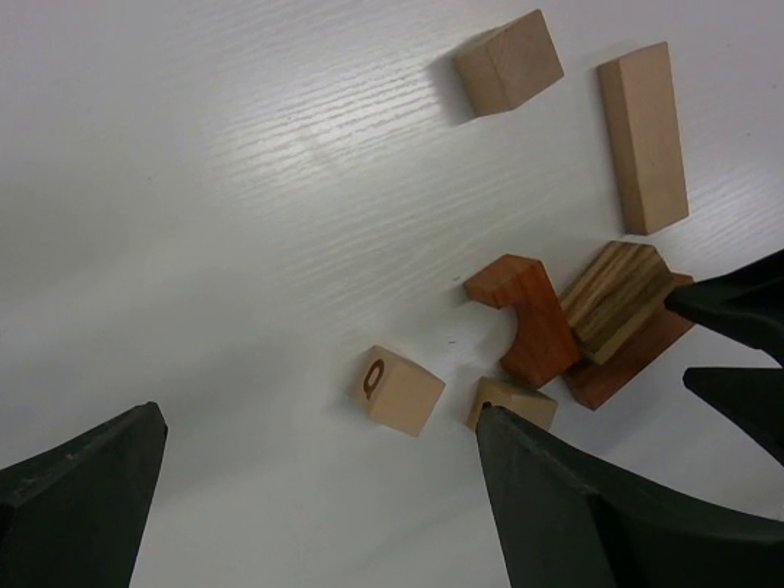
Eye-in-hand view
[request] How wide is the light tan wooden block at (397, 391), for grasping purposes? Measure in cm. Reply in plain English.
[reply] From the image, the width of the light tan wooden block at (397, 391) is estimated at 3.9 cm.
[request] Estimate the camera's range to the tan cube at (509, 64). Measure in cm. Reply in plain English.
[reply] The distance between the lens and the tan cube at (509, 64) is 23.7 cm.
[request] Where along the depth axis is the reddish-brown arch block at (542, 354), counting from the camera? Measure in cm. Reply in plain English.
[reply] Relative to the camera, the reddish-brown arch block at (542, 354) sits at a depth of 28.5 cm.
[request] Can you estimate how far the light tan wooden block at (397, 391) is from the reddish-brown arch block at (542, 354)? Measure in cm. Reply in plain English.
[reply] The distance separating the reddish-brown arch block at (542, 354) and the light tan wooden block at (397, 391) is roughly 8.0 cm.
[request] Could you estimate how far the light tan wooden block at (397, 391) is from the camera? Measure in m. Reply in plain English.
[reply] The estimated depth of the light tan wooden block at (397, 391) from the camera is 0.262 m.
